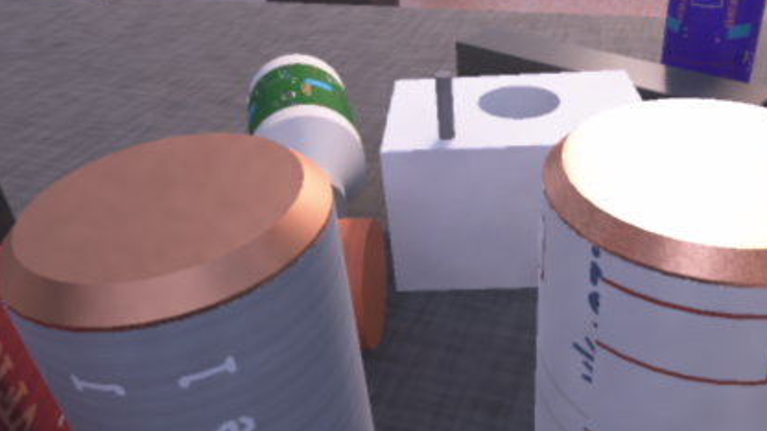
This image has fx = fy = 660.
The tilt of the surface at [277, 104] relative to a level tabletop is 19 degrees.
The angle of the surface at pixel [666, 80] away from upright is 90 degrees.
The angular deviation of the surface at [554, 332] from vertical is 0 degrees.
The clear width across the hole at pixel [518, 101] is 3.6 cm.
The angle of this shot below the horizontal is 33 degrees.
